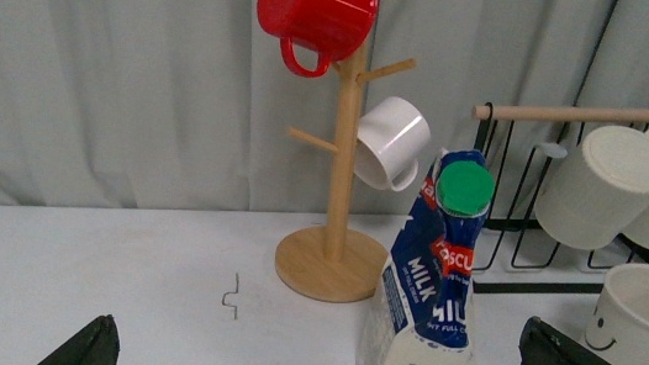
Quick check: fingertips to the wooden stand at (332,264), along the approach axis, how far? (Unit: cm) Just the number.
35.1
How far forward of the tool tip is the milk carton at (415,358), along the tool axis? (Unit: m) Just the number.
0.149
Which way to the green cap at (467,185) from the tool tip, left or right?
right
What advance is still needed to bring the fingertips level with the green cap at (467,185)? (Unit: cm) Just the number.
17.1
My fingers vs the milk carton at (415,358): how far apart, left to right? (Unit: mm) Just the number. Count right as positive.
87
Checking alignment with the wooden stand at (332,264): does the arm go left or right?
right
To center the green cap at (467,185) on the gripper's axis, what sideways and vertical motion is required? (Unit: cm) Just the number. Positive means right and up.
10.5, -5.3
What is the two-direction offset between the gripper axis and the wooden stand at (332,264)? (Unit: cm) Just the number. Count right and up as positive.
6.3, -23.5
